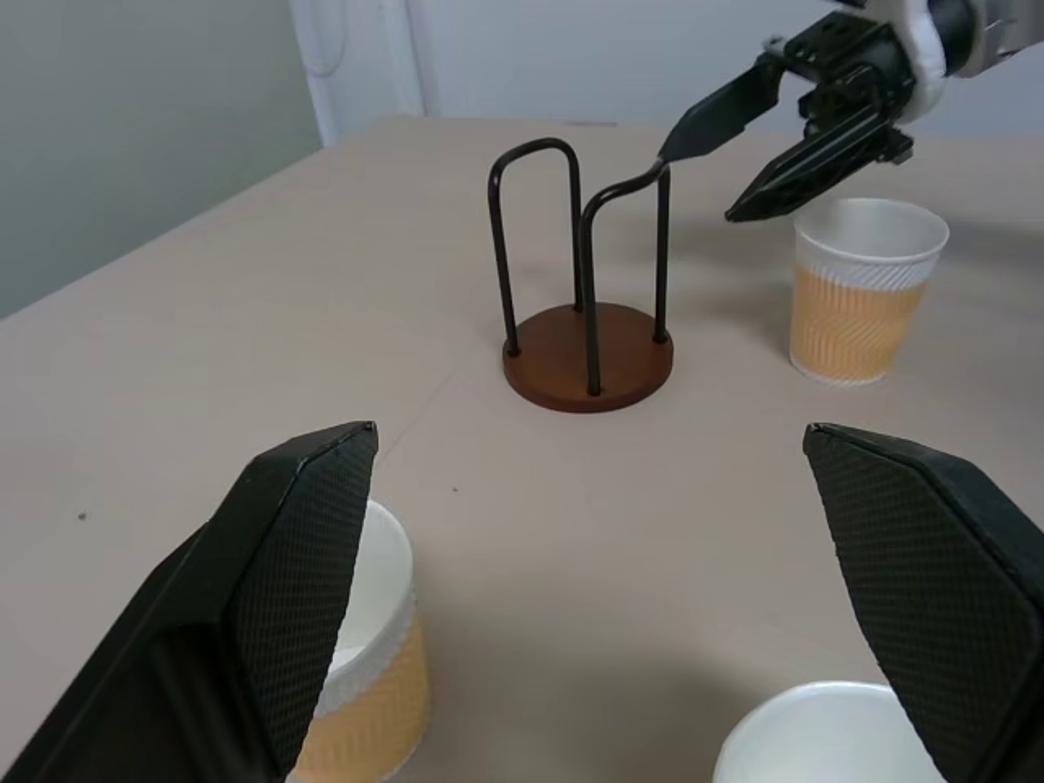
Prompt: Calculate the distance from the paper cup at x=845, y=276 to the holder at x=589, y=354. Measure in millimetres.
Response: approx. 132 millimetres

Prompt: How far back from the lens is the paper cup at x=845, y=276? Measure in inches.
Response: approx. 12.1 inches

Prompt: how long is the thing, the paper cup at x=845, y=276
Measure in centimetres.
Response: approx. 9.8 centimetres

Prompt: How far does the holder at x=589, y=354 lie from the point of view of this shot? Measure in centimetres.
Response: approx. 35.3 centimetres

